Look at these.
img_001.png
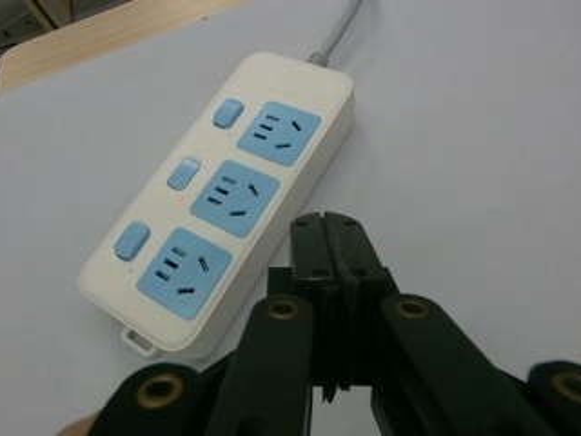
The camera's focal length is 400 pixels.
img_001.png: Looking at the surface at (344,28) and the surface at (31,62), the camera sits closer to the surface at (344,28).
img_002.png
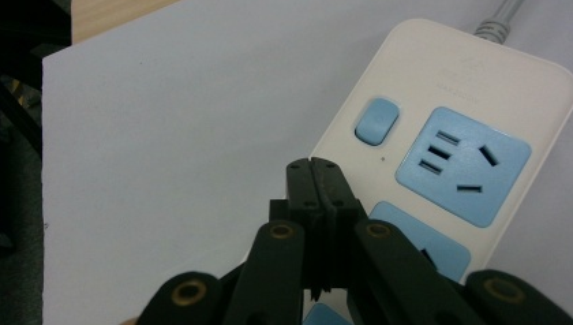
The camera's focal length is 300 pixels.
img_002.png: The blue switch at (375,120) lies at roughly 11 cm from the camera.
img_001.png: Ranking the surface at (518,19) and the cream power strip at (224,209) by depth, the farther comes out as the surface at (518,19).
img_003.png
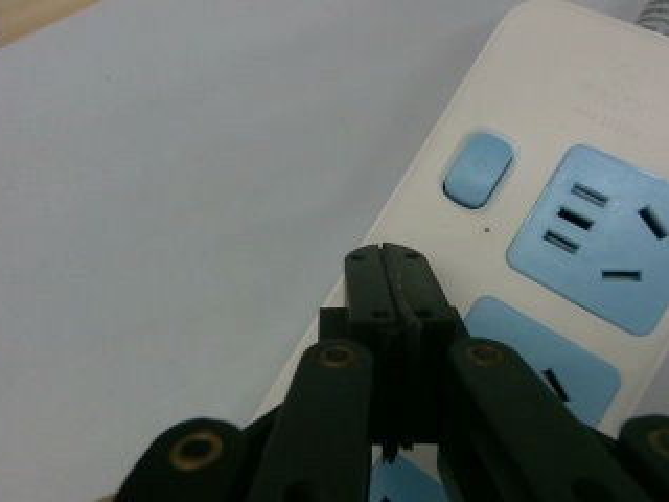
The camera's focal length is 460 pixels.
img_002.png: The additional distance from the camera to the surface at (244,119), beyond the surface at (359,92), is 4 cm.
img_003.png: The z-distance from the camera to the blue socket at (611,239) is 10 cm.
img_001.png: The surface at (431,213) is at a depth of 20 cm.
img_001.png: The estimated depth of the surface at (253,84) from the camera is 22 cm.
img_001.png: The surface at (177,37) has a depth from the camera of 30 cm.
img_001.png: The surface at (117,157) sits 25 cm from the camera.
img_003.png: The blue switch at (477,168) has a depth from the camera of 11 cm.
